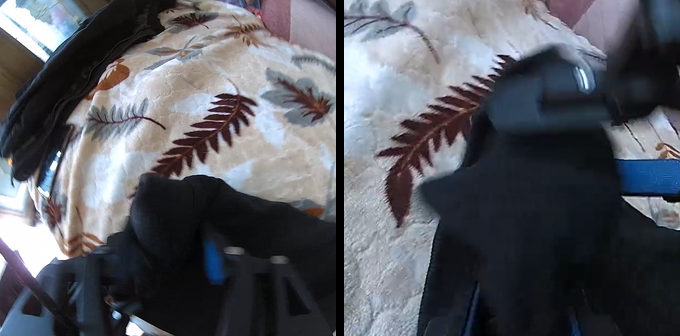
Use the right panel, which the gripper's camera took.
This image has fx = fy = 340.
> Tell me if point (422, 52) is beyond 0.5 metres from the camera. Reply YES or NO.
NO
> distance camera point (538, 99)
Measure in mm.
Depth: 119 millimetres.
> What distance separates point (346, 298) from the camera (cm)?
Depth: 10.5 centimetres.
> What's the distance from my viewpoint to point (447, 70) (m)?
Around 0.228 metres.
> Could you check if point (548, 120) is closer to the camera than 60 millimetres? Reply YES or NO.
NO
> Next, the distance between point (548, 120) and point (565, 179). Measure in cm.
About 2.3 centimetres.
